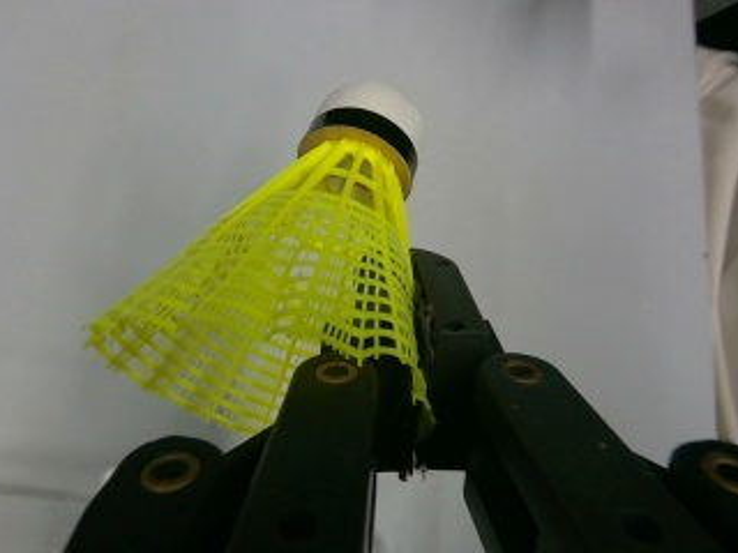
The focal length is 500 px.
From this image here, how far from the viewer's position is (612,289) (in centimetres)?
28.1

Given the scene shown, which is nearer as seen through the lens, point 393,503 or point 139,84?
point 393,503

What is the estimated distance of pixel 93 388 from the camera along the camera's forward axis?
0.800 ft

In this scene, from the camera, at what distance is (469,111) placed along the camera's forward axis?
29.7 cm

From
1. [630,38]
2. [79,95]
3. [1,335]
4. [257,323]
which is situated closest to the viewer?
[257,323]

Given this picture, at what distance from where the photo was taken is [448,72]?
0.302 m

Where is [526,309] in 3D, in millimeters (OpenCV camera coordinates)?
(85, 18, 274)

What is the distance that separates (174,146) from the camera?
0.275 metres

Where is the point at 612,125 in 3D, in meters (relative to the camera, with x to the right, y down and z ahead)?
(0.145, -0.090, 0.303)

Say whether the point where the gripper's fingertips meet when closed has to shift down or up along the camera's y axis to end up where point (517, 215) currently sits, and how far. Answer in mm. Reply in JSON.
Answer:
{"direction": "up", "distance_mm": 42}

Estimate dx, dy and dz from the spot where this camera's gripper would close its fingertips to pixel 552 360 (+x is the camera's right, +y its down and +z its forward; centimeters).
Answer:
(9.1, 3.7, 15.5)

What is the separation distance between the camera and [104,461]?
0.778 feet

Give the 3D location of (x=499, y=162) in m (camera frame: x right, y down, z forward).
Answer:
(0.075, -0.066, 0.292)

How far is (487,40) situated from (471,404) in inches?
11.36

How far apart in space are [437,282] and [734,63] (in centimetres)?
42.0

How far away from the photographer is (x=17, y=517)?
8.97 inches

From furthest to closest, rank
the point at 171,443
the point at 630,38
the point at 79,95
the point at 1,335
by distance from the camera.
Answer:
the point at 630,38 > the point at 79,95 > the point at 1,335 > the point at 171,443

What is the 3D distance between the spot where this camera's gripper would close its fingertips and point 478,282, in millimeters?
170

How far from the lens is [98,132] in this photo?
0.892 feet

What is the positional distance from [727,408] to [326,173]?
314 mm

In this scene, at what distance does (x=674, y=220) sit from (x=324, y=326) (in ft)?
0.919

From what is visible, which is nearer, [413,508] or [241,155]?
[413,508]

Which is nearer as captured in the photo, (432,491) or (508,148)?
(432,491)

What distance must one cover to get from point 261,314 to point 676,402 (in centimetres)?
26.7

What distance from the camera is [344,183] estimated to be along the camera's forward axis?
0.103 metres

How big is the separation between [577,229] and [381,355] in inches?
9.41

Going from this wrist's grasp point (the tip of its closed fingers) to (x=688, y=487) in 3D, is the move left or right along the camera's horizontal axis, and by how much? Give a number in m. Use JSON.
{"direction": "right", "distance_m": 0.031}
